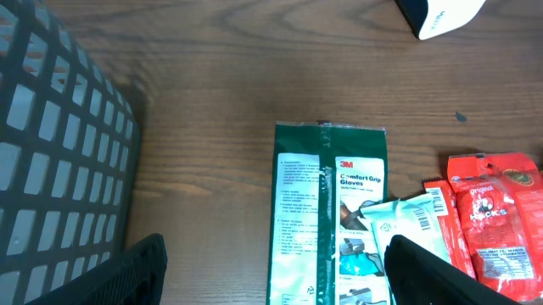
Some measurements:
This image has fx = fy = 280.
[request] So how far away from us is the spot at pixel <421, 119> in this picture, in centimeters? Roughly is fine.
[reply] 36cm from the camera.
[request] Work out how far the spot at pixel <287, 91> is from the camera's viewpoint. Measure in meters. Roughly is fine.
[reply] Roughly 0.37m from the viewpoint.
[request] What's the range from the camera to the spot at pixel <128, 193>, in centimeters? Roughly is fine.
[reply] It's about 32cm away.
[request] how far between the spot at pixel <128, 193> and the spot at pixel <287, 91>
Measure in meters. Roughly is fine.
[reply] Close to 0.24m.
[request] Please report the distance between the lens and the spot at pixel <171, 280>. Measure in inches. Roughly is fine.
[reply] It's roughly 12in from the lens.
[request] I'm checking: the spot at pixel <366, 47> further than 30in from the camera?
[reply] no
